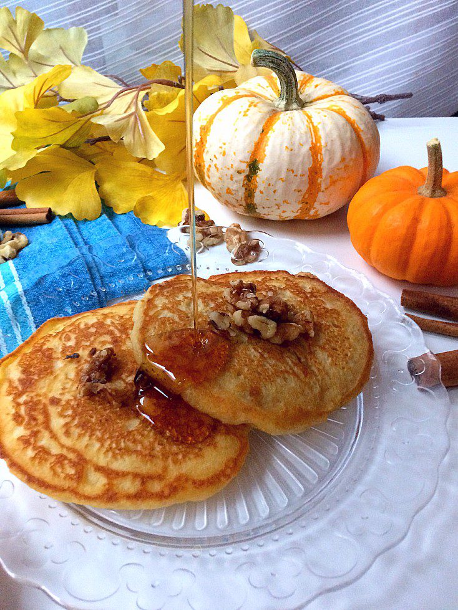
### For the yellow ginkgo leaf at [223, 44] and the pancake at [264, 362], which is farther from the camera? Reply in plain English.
Comparing how far the yellow ginkgo leaf at [223, 44] and the pancake at [264, 362] are from the camera, the farther is the yellow ginkgo leaf.

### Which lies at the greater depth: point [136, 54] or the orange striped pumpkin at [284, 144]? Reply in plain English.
In this photo, of point [136, 54] and the orange striped pumpkin at [284, 144], the more distant one is point [136, 54].

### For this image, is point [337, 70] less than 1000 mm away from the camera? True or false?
true

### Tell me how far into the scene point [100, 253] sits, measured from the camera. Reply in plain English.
The depth of point [100, 253] is 483 mm.

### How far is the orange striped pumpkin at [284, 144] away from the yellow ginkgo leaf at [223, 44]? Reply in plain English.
Taking depth into account, the orange striped pumpkin at [284, 144] and the yellow ginkgo leaf at [223, 44] are 130 mm apart.

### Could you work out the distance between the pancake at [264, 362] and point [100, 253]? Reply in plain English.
A straight line from the pancake at [264, 362] to point [100, 253] would be 146 mm long.

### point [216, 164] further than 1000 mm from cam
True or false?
false

